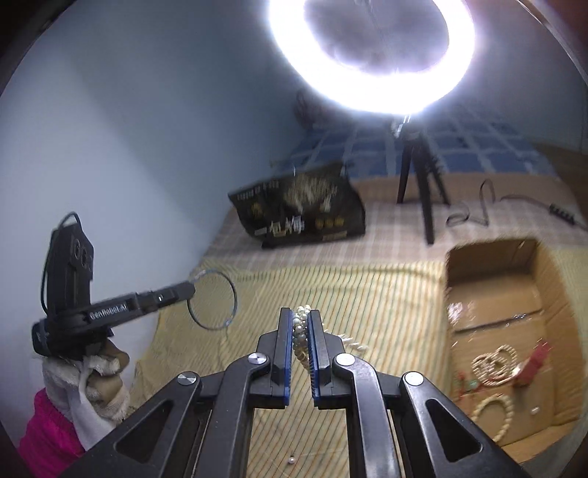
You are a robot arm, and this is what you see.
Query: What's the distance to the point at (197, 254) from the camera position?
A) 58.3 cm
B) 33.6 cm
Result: A)
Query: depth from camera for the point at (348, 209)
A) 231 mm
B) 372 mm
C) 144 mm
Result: B)
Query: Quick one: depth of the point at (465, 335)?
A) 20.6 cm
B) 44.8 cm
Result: A)
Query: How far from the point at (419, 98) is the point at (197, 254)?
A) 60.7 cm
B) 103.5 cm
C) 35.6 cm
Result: A)
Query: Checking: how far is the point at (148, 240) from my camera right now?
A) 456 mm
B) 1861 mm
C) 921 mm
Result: A)
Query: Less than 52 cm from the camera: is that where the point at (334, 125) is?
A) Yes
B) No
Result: B)
